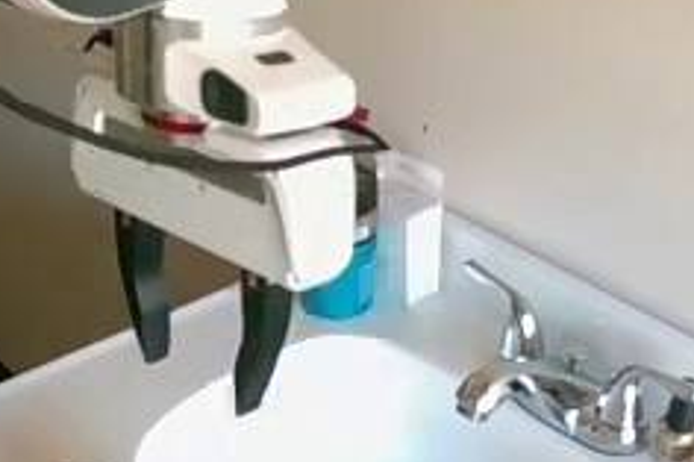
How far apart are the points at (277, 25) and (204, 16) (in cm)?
4.2
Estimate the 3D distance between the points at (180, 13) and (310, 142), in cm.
9.1
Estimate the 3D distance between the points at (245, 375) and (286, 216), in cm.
11.6
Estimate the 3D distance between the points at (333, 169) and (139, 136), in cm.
13.2
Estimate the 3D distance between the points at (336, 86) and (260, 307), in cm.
12.4
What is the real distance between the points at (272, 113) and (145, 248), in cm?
16.8
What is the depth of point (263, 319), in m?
0.621
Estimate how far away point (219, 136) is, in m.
0.569
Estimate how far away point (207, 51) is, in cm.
55.4
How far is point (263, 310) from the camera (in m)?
0.617
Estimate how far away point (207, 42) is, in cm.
55.8
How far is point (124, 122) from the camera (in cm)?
64.0
